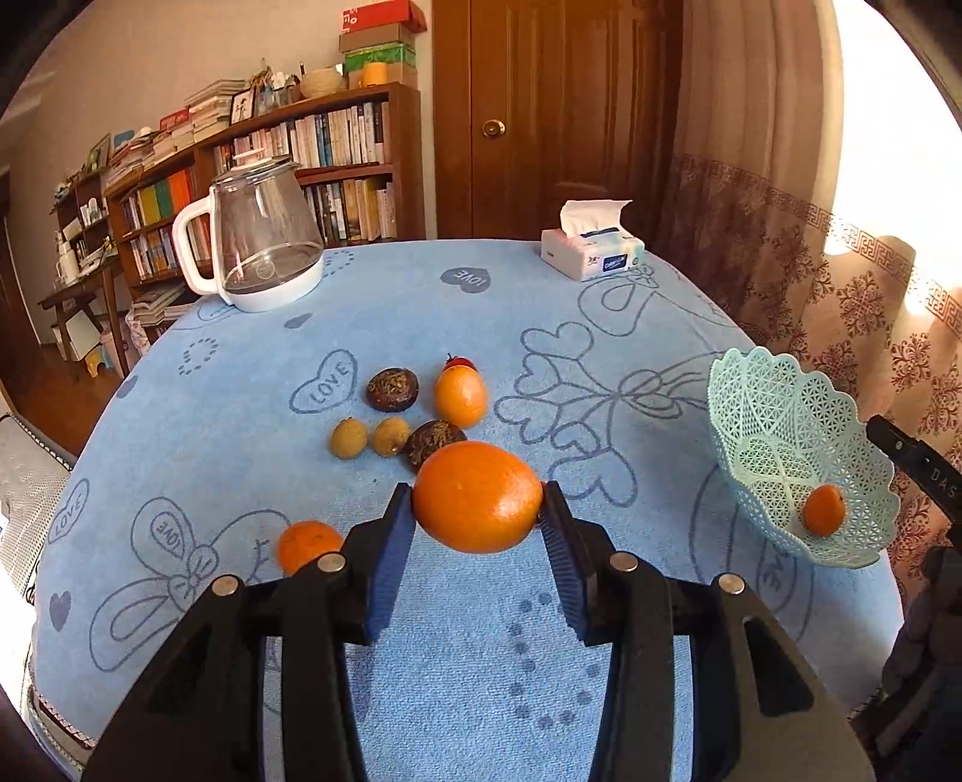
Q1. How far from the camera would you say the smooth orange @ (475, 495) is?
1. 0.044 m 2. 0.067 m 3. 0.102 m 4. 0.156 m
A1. 3. 0.102 m

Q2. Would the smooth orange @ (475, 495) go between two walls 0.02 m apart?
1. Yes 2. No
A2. 2. No

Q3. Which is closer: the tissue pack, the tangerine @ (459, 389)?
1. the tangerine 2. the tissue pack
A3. 1. the tangerine

